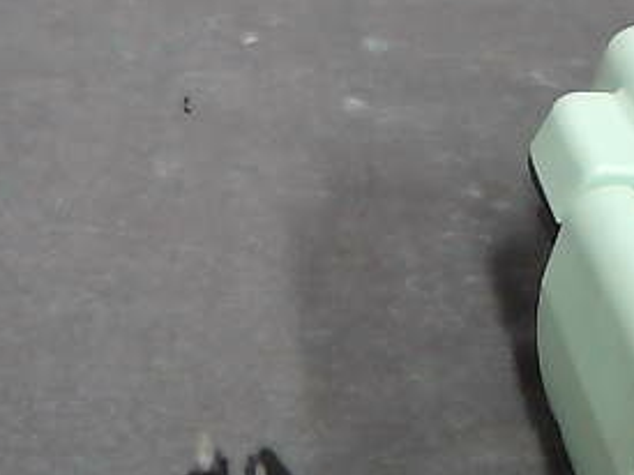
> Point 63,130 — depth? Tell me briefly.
42.8 cm.
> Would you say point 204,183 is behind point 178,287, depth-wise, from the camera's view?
yep
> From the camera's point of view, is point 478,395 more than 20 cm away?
yep
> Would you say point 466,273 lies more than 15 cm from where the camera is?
yep
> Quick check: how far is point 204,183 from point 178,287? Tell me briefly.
It comes to 6.9 cm.
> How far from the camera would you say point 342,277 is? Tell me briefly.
Approximately 36.2 cm.
